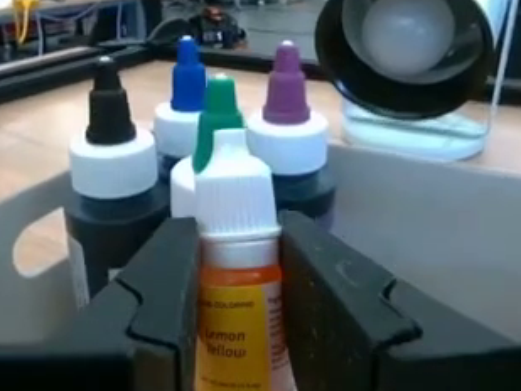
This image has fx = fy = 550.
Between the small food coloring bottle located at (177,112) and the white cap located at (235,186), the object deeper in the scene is the small food coloring bottle.
